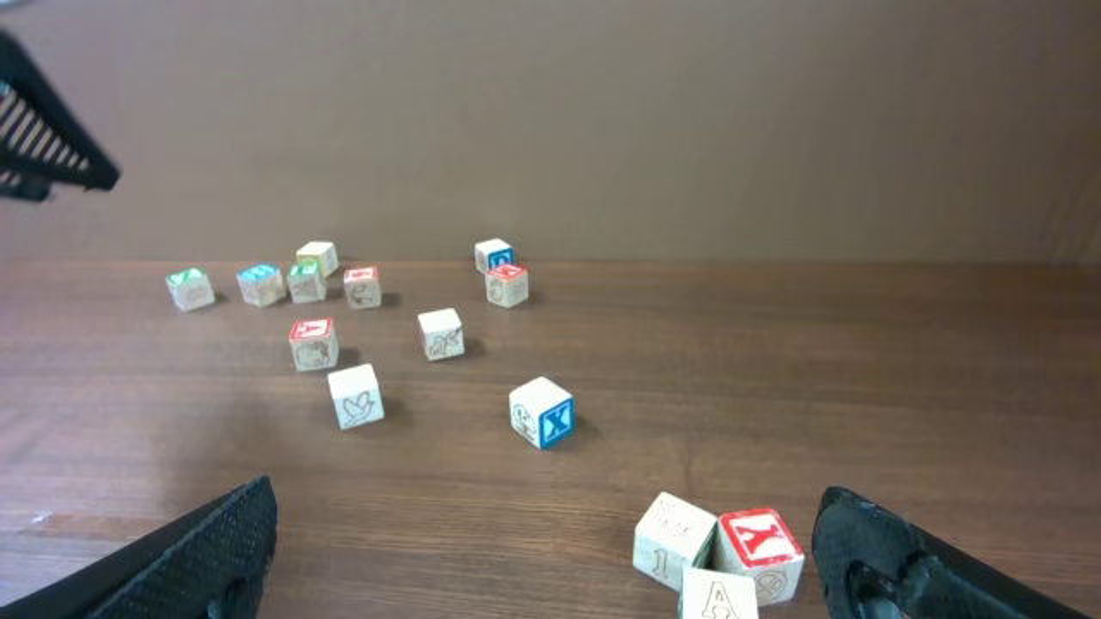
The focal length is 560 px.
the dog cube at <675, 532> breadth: 3.3 cm
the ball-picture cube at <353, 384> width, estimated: 2.9 cm
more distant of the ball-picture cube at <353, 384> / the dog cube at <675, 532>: the ball-picture cube
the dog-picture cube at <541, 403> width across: 4.3 cm
